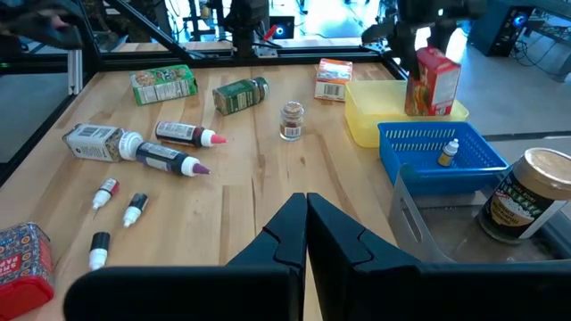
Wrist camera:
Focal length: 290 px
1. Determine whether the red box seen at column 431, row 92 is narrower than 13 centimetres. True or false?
True.
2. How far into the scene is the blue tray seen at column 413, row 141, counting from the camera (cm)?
Around 47.3 centimetres.
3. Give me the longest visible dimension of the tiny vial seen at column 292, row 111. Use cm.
Around 6.6 centimetres.
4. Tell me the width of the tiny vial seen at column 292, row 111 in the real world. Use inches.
Around 1.5 inches.
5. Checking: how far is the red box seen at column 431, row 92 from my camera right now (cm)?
Around 44.7 centimetres.
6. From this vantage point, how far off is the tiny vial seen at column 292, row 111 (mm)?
Around 482 millimetres.
